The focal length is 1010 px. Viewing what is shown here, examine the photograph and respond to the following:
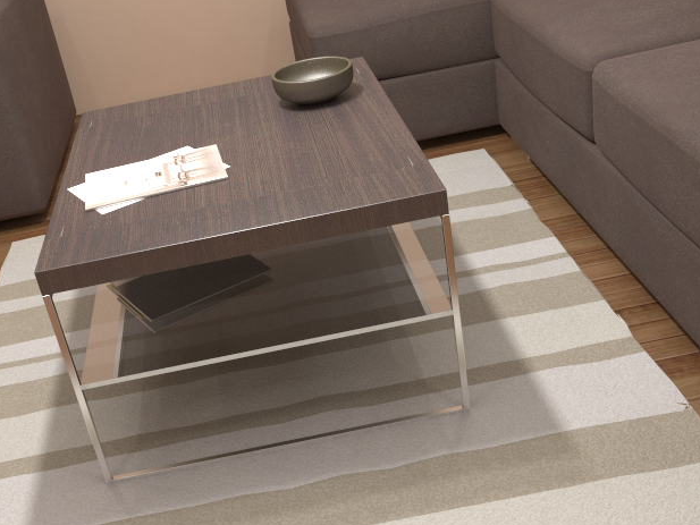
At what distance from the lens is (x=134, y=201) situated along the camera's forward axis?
7.51 ft

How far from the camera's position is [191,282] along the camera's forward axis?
2.49 meters

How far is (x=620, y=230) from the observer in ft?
8.91

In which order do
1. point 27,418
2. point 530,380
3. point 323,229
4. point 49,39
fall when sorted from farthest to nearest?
point 49,39 → point 27,418 → point 530,380 → point 323,229

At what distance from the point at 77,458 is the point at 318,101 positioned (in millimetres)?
1107

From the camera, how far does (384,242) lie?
257 centimetres

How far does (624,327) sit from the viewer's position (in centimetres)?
255

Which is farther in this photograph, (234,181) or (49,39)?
(49,39)

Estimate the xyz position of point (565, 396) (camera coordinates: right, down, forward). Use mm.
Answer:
(495, 309, 2323)

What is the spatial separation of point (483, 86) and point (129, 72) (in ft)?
6.68

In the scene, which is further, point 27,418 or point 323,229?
point 27,418

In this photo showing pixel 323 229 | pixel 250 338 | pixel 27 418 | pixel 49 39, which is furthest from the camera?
pixel 49 39

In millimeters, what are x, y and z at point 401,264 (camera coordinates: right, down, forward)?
(123, 6, 2446)

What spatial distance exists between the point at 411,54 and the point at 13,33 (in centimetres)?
150

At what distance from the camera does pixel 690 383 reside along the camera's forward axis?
7.55 ft

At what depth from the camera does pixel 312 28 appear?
3.62 m

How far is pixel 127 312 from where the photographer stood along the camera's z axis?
2.44 metres

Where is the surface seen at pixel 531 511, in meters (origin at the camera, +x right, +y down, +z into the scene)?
(0.36, 0.49, 1.98)

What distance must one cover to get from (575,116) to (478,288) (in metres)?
0.56

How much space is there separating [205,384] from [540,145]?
4.65 ft

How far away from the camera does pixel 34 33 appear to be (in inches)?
165

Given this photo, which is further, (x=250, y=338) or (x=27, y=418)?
(x=27, y=418)

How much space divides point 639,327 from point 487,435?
0.57 m
